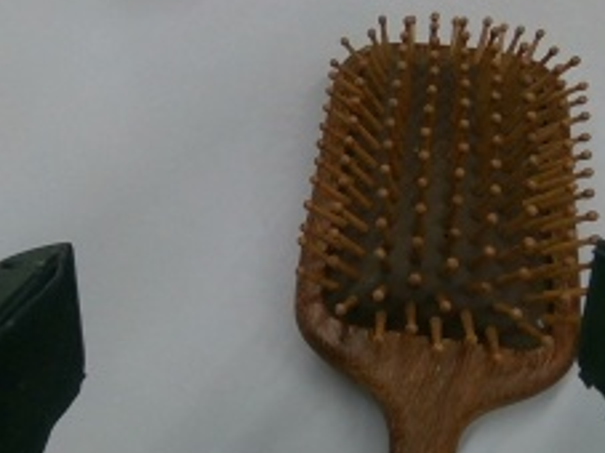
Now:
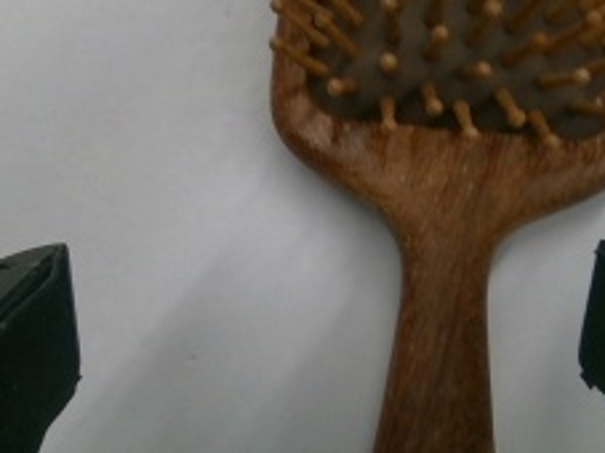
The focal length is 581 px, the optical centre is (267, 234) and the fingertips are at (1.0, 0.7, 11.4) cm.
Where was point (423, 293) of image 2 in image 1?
out of view
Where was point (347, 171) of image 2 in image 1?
[350, 364]
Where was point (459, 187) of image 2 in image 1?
[433, 383]
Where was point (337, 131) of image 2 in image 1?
[343, 333]
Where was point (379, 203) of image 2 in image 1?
[373, 391]
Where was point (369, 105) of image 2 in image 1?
[368, 314]
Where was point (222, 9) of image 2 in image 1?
[261, 221]
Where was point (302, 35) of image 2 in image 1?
[319, 258]
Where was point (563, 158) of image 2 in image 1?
[513, 364]
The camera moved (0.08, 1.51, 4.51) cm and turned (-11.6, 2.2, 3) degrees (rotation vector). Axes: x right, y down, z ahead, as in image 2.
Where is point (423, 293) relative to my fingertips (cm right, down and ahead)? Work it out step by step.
Match in image 1: out of view, so can't triangulate
Depth: about 11.3 cm
Right of the camera = (x - centre x) * depth / focal length = (423 - 267) * 11.3 / 581 = 3.0 cm
Down from the camera = (y - centre y) * depth / focal length = (293 - 234) * 11.3 / 581 = 1.1 cm
From the fingertips = (right, down, depth) - fingertips = (3.0, 1.1, 11.3) - (1.0, 0.7, 11.4) = (2.0, 0.4, -0.1) cm
Between the fingers? maybe
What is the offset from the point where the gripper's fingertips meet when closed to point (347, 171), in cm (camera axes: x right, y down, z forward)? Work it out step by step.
Match in image 1: (350, 364)
Lens distortion: small
Corrected for the turn = (350, 364) rotated by (11.6, -2.2, -3) degrees = (329, 240)
Disparity in y = 240 - 171 = 69 px
Pixels from centre = 240 - 234 = 6 px
Depth = (focal length * move down - pixels from centre * move ahead) / disparity = (581 * 1.51 - 6 * 4.51) / 69 = (877.31 - 27.06) / 69 = 850.25 / 69 = 12.3 cm
Right of the camera = (x - centre x) * depth / focal length = (347 - 267) * 12.3 / 581 = 1.7 cm
Down from the camera = (y - centre y) * depth / focal length = (171 - 234) * 12.3 / 581 = -1.3 cm
From the fingertips = (right, down, depth) - fingertips = (1.7, -1.3, 12.3) - (1.0, 0.7, 11.4) = (0.7, -2.0, 0.9) cm
Between the fingers? no
